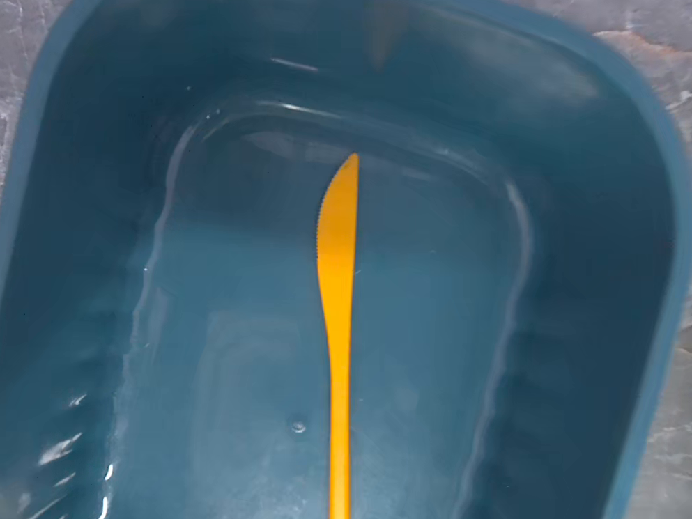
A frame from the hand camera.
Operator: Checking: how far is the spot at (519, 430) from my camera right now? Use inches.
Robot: 6.2 inches
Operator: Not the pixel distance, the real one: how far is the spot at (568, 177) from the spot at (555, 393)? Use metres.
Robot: 0.062 metres
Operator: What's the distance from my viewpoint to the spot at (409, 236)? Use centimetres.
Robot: 17.6 centimetres
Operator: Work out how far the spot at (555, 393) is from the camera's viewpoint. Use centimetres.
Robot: 14.5 centimetres
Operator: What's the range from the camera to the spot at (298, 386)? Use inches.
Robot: 6.8 inches
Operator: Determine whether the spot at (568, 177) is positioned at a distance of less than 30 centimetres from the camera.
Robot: yes
